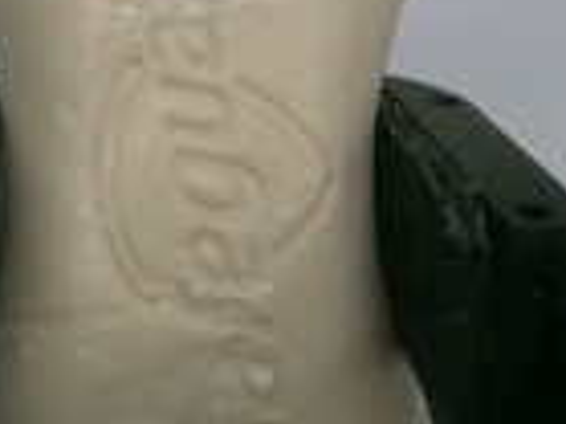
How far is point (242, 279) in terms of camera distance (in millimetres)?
93

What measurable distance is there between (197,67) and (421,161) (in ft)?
0.082

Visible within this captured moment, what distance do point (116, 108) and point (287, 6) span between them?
0.071ft

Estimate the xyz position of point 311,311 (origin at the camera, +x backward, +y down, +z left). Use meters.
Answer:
(-0.095, 0.010, -0.002)

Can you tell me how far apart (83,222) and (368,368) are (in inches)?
1.36

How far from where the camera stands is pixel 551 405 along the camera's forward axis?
0.087 meters

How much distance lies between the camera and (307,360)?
95 mm

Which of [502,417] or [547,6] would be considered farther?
[547,6]

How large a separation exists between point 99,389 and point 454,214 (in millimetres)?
39

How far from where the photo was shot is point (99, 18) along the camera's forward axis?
9.2 centimetres

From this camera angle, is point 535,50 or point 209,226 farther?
point 535,50

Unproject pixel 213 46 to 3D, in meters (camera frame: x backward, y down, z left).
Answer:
(-0.094, -0.018, 0.008)

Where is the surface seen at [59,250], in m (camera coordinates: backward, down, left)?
(-0.092, 0.004, 0.024)

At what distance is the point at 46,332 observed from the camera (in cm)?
9.0

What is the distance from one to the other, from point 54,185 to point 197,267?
1.8cm

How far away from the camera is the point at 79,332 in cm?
9.0

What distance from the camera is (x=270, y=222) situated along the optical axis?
9.5cm

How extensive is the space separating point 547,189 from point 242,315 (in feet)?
0.104

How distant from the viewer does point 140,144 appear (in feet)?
0.303

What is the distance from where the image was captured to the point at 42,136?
0.093 metres
